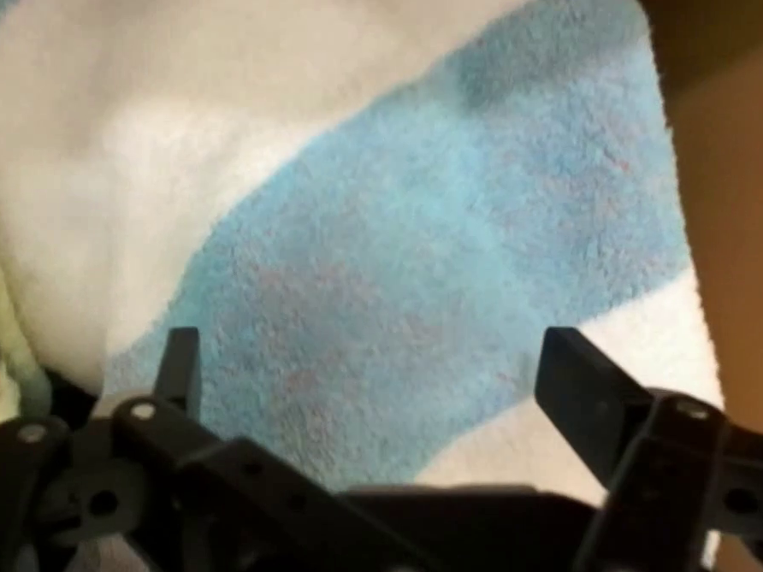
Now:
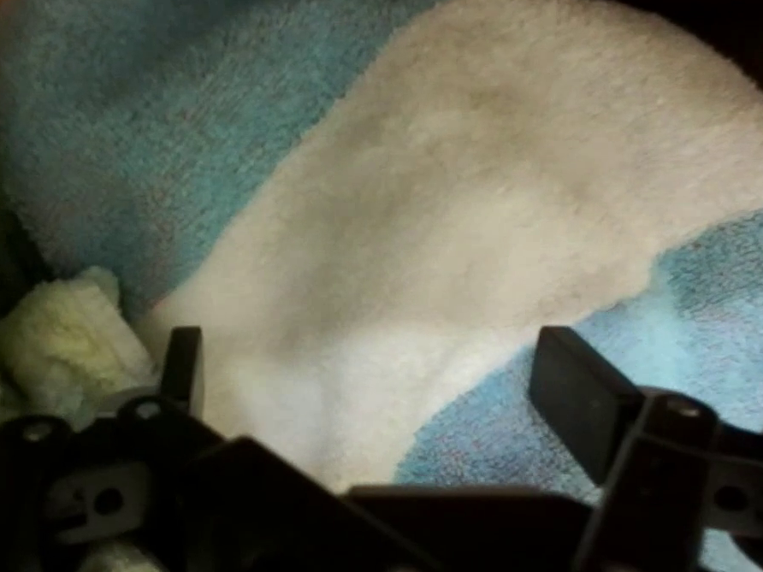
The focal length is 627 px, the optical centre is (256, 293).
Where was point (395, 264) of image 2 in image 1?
[165, 41]
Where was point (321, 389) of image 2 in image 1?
[101, 164]
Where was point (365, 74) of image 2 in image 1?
out of view
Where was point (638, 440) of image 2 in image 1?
on the gripper
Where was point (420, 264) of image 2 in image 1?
[189, 41]
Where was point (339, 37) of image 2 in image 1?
out of view
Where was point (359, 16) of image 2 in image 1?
out of view
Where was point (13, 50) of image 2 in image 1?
out of view
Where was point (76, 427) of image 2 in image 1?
on the gripper
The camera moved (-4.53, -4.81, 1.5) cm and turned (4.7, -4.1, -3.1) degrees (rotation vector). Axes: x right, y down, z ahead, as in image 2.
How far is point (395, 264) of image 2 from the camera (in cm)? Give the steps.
Match in image 1: (165, 41)
Lens distortion: small
Corrected for the turn = (165, 41) rotated by (-4.7, 4.1, 3.1) degrees = (224, 97)
Parallax in x = 224 − 395 = -171 px
Pixels from centre = 224 − 256 = -32 px
Depth = (focal length × move right − pixels from centre × move ahead) ÷ parallax = (627 × (-4.53) − (-32) × 1.5) ÷ (-171) = (-2840.31 − (-48)) ÷ (-171) = -2792.31 ÷ (-171) = 16.3 cm
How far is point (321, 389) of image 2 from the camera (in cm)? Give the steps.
Match in image 1: (101, 164)
Lens distortion: small
Corrected for the turn = (101, 164) rotated by (-4.7, 4.1, 3.1) degrees = (155, 212)
Parallax in y = 212 − 389 = -177 px
Pixels from centre = 212 − 293 = -81 px
Depth = (focal length × move down − pixels from centre × move ahead) ÷ parallax = (627 × (-4.81) − (-81) × 1.5) ÷ (-177) = (-3015.87 − (-121.5)) ÷ (-177) = -2894.37 ÷ (-177) = 16.4 cm
